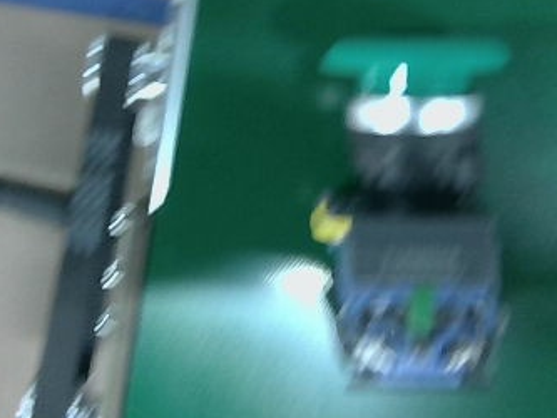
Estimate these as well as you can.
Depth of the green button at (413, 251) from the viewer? It's roughly 17.8 cm from the lens.
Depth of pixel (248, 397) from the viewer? It's roughly 19.4 cm from the lens.
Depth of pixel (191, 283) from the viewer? It's roughly 18.8 cm from the lens.
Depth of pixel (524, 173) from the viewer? It's roughly 18.3 cm from the lens.
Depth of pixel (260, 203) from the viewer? It's roughly 18.4 cm from the lens.
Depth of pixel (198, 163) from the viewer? It's roughly 18.2 cm from the lens.
